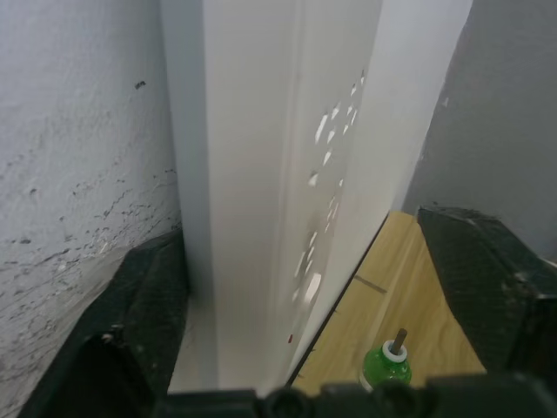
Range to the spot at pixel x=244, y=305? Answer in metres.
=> 0.098
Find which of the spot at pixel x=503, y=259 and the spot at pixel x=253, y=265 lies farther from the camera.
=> spot at pixel x=253, y=265
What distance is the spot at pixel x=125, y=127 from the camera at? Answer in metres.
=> 0.075
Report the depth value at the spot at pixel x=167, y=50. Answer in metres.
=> 0.069
